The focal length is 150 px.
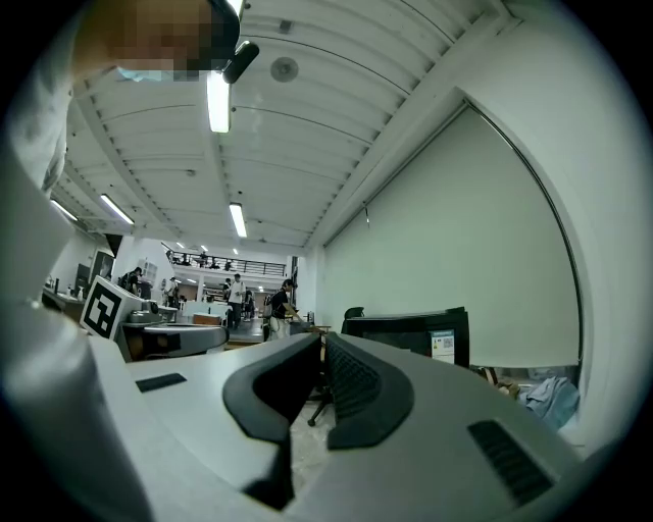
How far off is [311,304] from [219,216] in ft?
9.397

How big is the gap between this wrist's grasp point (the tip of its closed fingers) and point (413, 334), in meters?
0.433

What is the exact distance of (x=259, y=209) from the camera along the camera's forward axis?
2.809 metres

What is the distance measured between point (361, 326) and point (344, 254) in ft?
7.318

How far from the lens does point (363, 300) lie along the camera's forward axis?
6.589 feet

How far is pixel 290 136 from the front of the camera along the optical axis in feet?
4.955

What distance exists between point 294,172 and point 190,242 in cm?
364.0

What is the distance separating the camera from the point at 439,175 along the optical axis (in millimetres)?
1090

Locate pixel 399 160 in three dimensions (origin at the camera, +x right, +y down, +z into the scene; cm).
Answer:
(81.8, -110.4, 147.2)

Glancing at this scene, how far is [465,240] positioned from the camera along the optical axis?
0.886 meters

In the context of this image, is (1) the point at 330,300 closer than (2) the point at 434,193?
No

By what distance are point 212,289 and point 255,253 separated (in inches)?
71.36

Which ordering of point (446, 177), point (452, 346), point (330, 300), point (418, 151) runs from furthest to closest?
point (330, 300), point (418, 151), point (446, 177), point (452, 346)

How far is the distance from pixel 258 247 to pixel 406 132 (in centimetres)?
390.4

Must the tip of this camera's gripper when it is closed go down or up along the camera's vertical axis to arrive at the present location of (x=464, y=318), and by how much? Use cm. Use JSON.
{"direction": "down", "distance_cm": 11.7}

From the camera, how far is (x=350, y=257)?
2473 mm

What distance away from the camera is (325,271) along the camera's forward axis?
3.401 metres

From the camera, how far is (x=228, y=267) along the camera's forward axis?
3975 millimetres

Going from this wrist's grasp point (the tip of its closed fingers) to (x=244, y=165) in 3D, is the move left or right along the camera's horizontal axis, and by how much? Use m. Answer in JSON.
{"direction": "left", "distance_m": 1.165}

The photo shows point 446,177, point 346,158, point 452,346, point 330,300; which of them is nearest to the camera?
point 452,346

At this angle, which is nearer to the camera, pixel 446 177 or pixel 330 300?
pixel 446 177

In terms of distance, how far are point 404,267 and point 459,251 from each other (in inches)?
22.47

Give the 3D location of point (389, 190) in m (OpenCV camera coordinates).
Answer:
(0.770, -0.842, 1.736)

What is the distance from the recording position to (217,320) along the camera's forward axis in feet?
10.279

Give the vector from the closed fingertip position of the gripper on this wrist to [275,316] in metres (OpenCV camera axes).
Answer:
(-0.934, 1.029, 2.551)

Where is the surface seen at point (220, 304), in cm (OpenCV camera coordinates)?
(-286.7, 125.4, 358.3)

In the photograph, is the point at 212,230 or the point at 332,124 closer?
the point at 332,124
